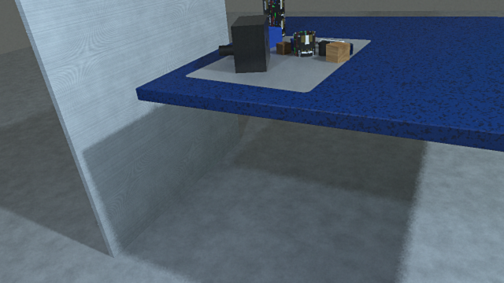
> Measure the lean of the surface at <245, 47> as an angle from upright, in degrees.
0 degrees
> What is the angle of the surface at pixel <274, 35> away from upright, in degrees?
0 degrees
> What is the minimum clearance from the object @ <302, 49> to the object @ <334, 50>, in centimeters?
5.4 centimeters
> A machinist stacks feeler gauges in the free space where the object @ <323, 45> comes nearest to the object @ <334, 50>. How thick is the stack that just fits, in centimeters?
2.5 centimeters
